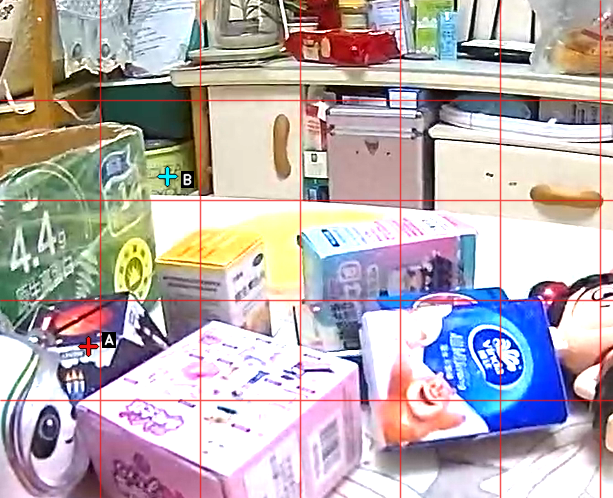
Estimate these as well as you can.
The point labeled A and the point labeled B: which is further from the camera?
the point labeled B
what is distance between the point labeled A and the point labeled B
roughly 146 cm
